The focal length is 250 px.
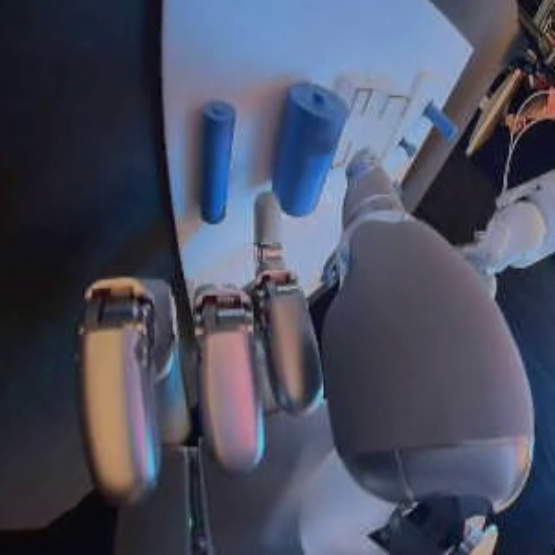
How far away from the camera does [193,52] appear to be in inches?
3.05

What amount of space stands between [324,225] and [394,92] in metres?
0.146

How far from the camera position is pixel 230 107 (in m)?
0.095

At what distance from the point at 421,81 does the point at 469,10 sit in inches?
3.97

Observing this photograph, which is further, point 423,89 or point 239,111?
point 423,89

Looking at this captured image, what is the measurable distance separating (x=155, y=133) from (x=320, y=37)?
0.297 feet

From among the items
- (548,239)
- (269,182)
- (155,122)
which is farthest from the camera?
(548,239)

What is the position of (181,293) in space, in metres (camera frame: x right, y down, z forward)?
(-0.070, 0.009, 0.175)

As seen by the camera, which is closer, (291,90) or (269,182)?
(291,90)

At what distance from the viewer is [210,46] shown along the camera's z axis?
80mm

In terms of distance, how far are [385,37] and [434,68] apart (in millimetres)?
124

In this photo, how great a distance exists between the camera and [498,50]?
281 millimetres

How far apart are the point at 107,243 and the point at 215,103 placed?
0.243ft

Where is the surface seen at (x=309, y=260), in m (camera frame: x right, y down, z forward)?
(0.042, -0.018, 0.319)

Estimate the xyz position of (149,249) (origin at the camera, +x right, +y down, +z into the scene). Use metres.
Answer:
(-0.072, -0.012, 0.131)

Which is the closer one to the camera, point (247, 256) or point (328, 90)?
point (328, 90)

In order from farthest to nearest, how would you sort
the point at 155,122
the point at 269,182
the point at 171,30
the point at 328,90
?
1. the point at 269,182
2. the point at 328,90
3. the point at 155,122
4. the point at 171,30

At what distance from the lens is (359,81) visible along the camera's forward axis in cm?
13.5

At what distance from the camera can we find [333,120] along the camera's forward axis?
10.9cm

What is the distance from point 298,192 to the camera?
14.1cm

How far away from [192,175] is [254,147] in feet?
0.126

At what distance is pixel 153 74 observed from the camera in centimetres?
7.6

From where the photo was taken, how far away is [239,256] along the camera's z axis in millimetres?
196
